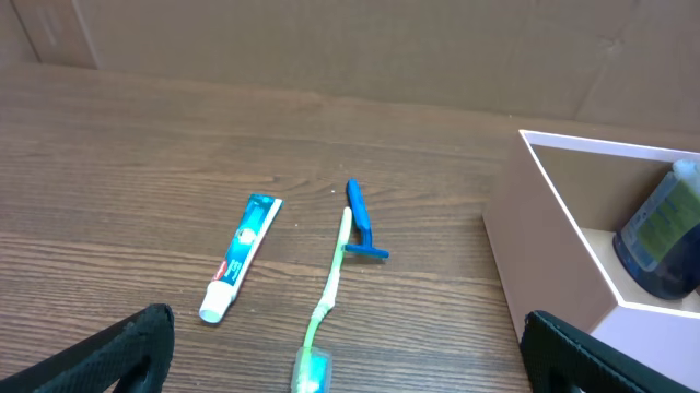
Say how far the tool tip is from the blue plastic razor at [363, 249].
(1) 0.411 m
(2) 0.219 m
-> 2
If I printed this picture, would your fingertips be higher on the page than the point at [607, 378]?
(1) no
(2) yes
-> 2
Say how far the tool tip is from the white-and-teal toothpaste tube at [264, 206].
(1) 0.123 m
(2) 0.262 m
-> 2
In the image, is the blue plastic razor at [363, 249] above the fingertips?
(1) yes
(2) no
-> 1
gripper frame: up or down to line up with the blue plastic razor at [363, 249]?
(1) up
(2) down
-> 2
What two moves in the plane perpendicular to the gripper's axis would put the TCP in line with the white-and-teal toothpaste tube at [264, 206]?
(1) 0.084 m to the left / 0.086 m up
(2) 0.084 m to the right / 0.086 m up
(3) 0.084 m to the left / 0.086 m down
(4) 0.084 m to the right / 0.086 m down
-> 3
